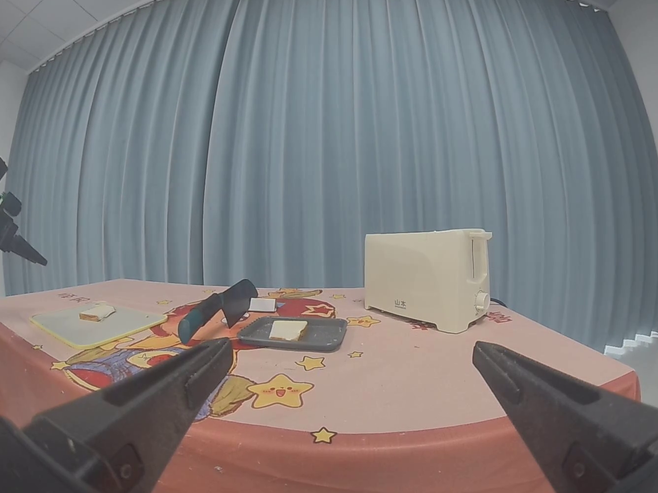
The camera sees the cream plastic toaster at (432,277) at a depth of 0.395m.
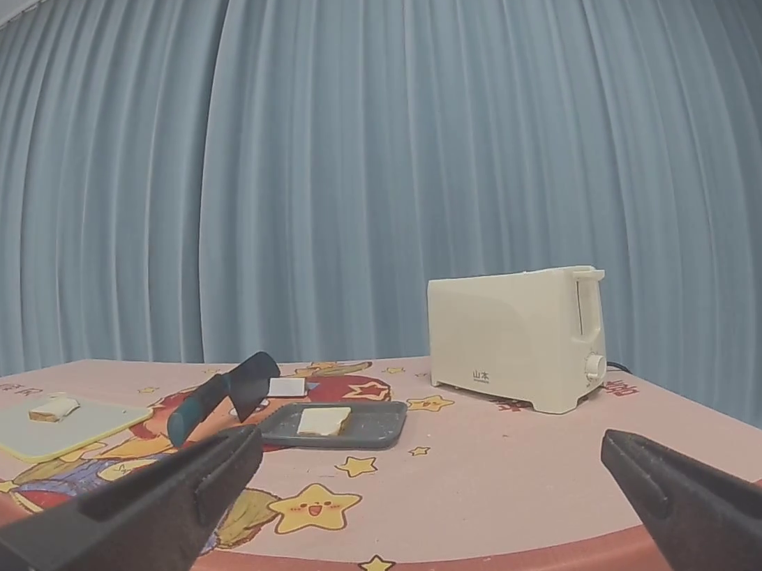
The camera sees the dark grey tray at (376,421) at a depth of 0.377m.
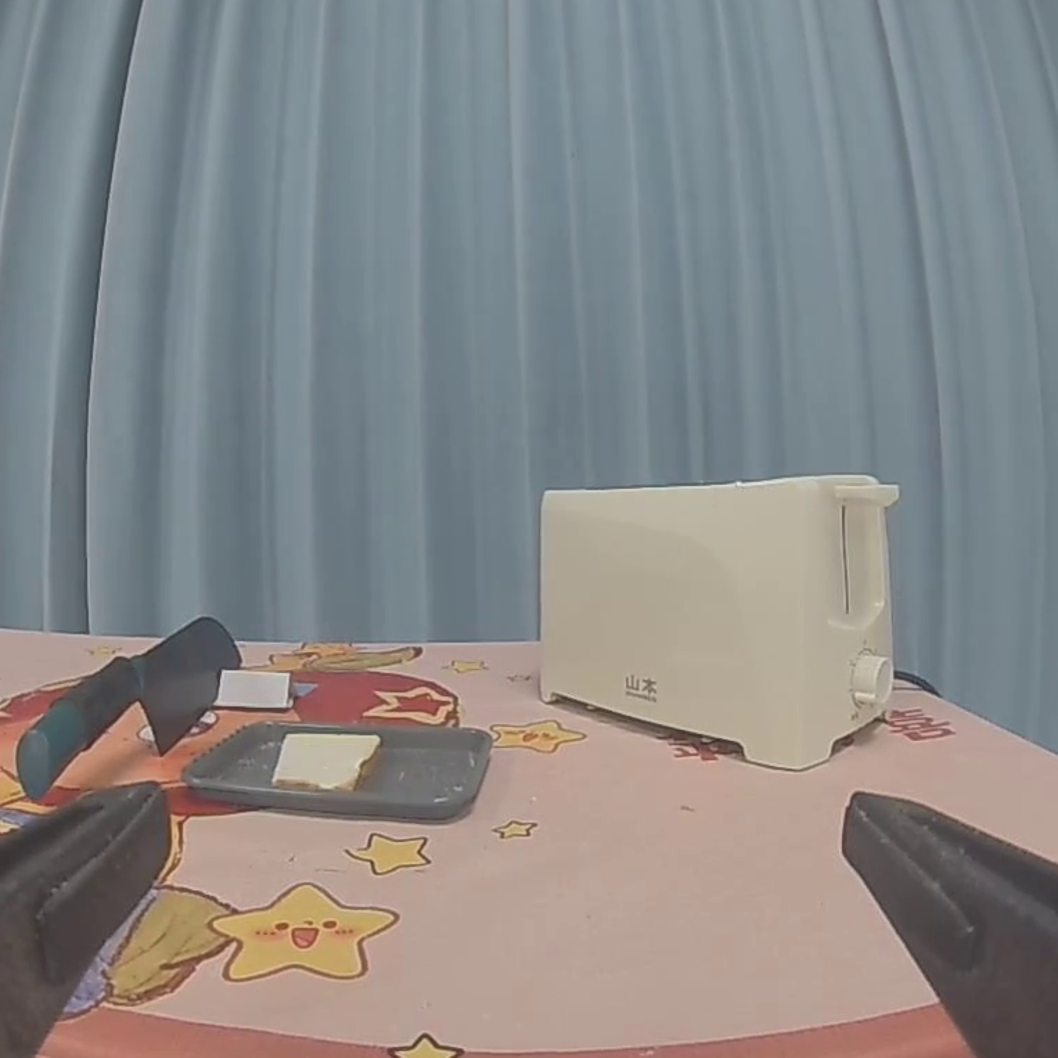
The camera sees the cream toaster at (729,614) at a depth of 0.395m.
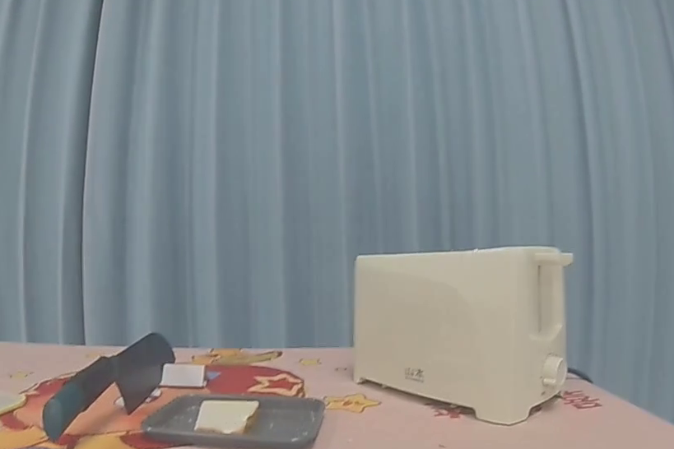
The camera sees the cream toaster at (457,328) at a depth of 0.397m.
